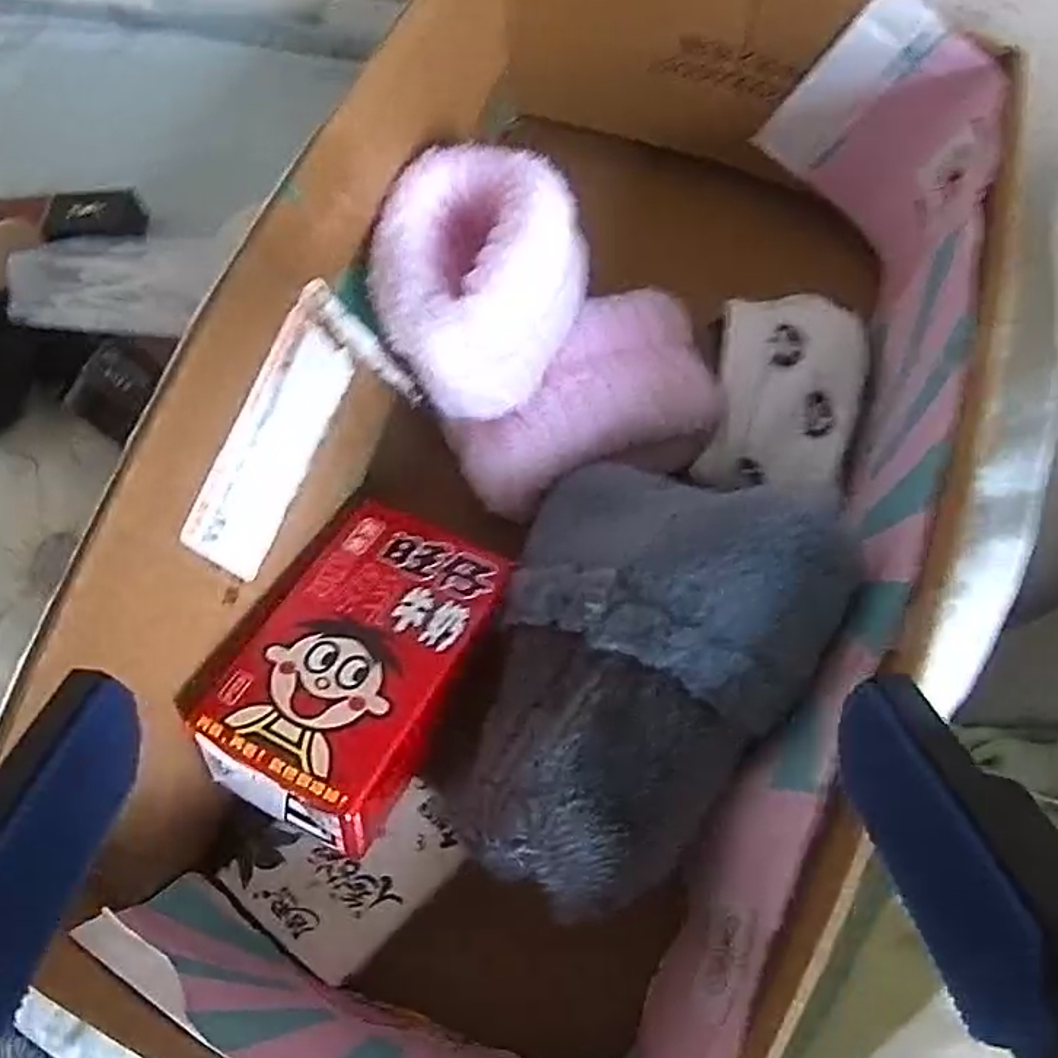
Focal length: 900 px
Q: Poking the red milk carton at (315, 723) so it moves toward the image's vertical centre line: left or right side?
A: left
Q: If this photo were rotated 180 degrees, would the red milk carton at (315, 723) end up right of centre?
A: yes
